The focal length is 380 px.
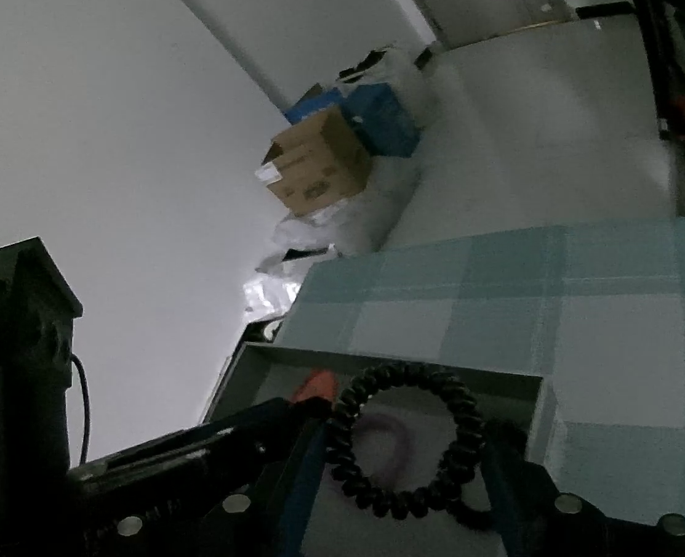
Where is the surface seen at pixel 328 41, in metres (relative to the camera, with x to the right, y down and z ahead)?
(-0.104, -1.059, 1.460)

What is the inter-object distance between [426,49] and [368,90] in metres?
1.286

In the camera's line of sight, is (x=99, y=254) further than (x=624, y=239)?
Yes

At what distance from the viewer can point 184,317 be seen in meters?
0.983

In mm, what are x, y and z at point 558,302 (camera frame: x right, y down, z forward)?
(120, 11, 187)

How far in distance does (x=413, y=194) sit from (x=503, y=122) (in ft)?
1.394

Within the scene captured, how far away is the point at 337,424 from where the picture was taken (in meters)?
0.116

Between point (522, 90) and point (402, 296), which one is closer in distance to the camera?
point (402, 296)

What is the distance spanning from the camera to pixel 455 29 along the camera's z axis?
6.379 feet

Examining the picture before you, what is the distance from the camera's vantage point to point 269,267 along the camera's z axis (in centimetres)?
109.7

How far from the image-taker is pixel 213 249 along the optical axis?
1.059 meters

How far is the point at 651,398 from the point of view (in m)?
0.123

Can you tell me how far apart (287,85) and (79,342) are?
1098 mm

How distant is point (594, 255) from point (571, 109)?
1.128 metres

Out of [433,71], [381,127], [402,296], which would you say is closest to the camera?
[402,296]

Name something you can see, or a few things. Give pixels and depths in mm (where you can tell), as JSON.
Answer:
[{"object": "badge", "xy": [319, 384], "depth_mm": 173}, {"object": "box", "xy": [392, 360]}, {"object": "blue plaid cloth", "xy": [669, 365], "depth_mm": 125}, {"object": "black spiral hair tie", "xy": [392, 504]}, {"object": "purple hair tie", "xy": [387, 445]}]

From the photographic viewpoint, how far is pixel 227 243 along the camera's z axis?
3.582 ft

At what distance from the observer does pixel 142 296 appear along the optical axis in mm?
900
